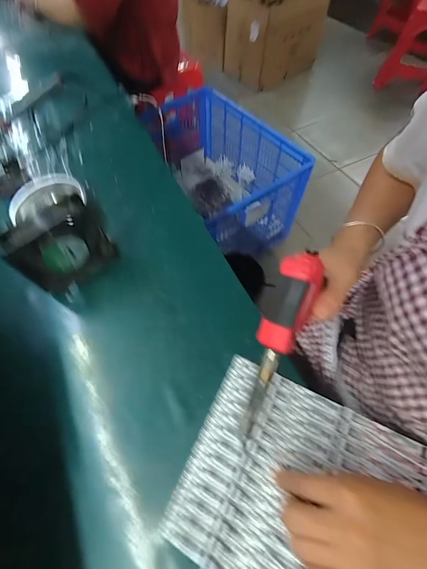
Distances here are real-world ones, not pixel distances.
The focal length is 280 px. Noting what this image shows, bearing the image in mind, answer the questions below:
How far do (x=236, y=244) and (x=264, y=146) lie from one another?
401 mm

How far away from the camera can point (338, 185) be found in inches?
58.67

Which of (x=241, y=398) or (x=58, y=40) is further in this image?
(x=58, y=40)

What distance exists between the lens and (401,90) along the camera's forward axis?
4.997ft

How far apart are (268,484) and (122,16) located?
4.386 ft

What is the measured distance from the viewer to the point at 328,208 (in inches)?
59.82

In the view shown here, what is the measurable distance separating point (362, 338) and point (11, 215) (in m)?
0.568

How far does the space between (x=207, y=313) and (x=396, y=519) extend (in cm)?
25.3

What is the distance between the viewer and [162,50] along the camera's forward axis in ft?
3.604

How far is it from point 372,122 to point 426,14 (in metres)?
0.527

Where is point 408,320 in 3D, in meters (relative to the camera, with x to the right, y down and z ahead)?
(0.161, 0.029, 0.255)

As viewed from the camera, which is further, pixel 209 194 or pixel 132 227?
pixel 209 194

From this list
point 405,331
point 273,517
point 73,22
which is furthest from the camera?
point 73,22

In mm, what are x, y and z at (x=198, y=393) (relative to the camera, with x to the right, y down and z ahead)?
(-22, 130, 341)

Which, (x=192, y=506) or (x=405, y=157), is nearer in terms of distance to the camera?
(x=192, y=506)

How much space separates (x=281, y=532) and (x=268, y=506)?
2.1 cm

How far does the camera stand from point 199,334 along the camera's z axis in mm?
375

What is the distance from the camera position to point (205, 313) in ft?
1.268

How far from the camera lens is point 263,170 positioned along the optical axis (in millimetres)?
1178

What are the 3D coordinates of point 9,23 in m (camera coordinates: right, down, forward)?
(-0.782, -0.999, 0.938)

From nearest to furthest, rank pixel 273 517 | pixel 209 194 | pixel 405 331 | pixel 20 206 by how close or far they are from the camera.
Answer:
1. pixel 405 331
2. pixel 273 517
3. pixel 20 206
4. pixel 209 194

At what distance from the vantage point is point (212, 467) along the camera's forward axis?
1.010ft

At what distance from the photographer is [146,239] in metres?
0.441
